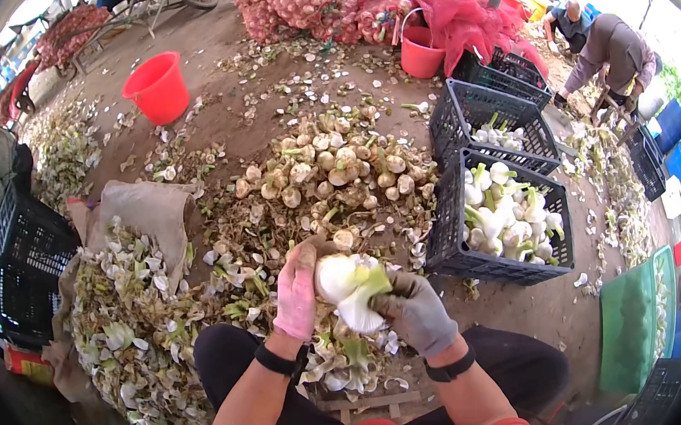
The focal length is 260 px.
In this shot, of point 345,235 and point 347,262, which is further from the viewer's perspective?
point 345,235

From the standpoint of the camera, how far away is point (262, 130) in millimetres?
946

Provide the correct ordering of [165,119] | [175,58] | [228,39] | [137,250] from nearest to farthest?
[137,250] < [175,58] < [165,119] < [228,39]

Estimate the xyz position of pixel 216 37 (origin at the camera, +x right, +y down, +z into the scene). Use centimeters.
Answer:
(-82.8, -113.8, 126.7)

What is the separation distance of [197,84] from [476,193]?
1.341 meters

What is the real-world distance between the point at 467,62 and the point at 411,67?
290mm

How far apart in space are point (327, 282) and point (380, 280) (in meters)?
0.063

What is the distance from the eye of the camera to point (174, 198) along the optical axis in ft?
2.322

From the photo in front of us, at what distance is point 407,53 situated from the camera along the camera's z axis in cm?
100.8

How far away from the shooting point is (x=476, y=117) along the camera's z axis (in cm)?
90.4

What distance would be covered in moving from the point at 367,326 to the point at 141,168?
1.132 metres

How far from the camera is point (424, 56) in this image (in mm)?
969

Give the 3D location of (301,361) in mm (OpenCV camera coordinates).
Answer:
(-54, 205, 310)

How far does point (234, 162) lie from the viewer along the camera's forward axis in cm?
88.3

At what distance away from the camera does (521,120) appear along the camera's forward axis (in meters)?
0.861

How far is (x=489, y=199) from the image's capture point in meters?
0.641

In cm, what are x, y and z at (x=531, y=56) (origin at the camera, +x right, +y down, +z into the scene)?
(109.7, -86.8, 95.8)

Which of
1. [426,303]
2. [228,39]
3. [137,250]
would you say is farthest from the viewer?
[228,39]

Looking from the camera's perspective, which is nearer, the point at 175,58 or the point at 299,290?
the point at 299,290

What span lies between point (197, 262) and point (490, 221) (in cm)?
86.3

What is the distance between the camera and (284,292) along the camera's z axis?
0.303 metres

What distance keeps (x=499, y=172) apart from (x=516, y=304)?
48.2 cm

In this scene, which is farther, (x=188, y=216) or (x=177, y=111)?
(x=177, y=111)
